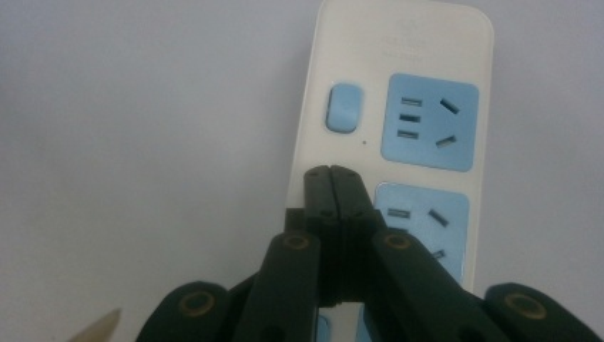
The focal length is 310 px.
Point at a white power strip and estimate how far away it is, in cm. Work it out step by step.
Pixel: (393, 118)
Opposite edges: (298, 132), (484, 149)
Size in the image = √((484 - 298)² + (149 - 132)²) = 187 px
True size ≈ 7.0 cm
Distance = focal length · true size / size in the image = 310 · 7.0 / 187 = 11.6 cm
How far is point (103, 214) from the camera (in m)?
0.142
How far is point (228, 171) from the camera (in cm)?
14.5
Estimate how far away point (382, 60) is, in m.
0.120
